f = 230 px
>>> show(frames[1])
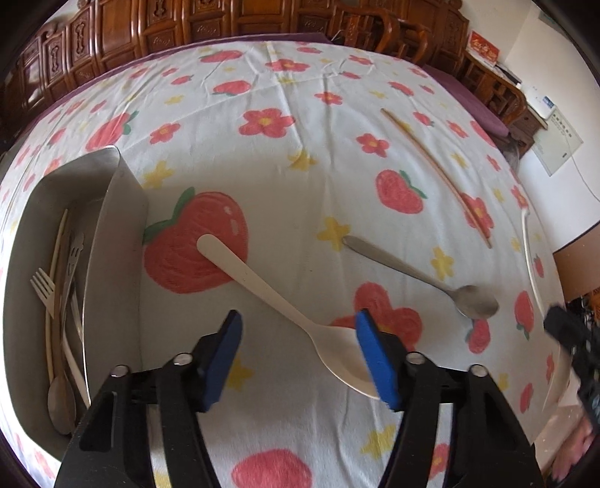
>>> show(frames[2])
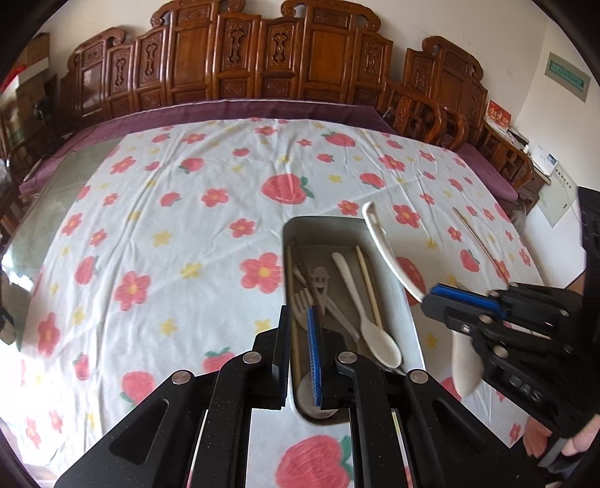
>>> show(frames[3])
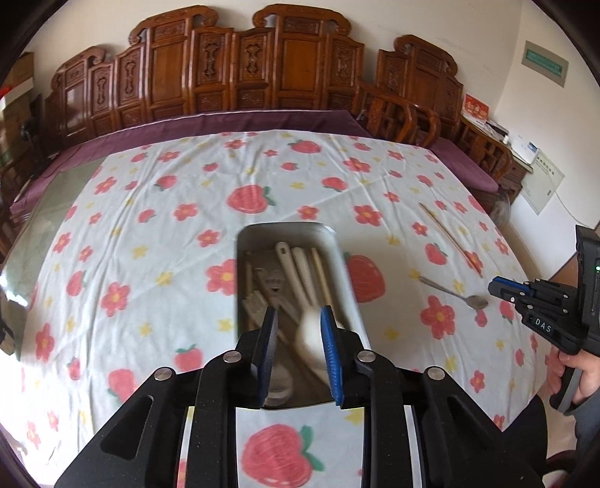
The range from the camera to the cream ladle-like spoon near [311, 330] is 23 cm.
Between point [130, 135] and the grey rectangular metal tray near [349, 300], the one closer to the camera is the grey rectangular metal tray near [349, 300].
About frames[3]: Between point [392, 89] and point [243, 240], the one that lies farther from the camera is point [392, 89].
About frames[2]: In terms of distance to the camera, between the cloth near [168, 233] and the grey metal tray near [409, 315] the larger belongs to the cloth.
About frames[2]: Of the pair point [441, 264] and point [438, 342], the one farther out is point [441, 264].
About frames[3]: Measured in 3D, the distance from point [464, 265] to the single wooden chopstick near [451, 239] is 6 cm.
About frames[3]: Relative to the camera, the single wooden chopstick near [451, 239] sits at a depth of 39 cm.
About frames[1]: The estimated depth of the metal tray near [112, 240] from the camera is 10 cm.
